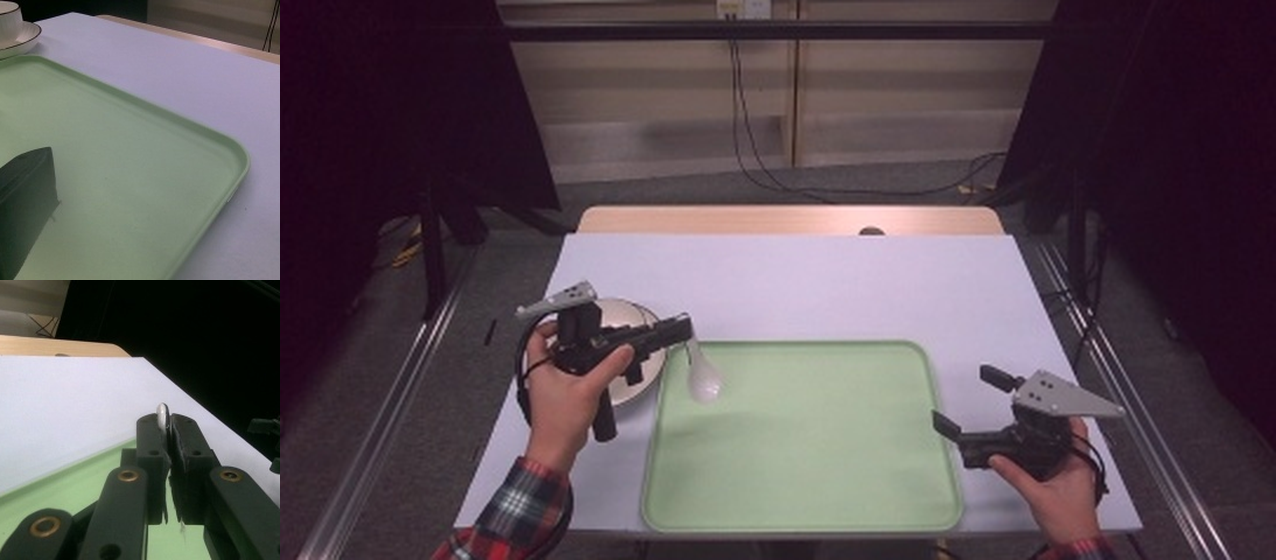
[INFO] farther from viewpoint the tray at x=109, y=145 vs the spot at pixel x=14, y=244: the tray at x=109, y=145
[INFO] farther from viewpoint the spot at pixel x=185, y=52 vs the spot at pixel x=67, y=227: the spot at pixel x=185, y=52
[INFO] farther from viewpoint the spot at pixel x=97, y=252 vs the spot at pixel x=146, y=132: the spot at pixel x=146, y=132
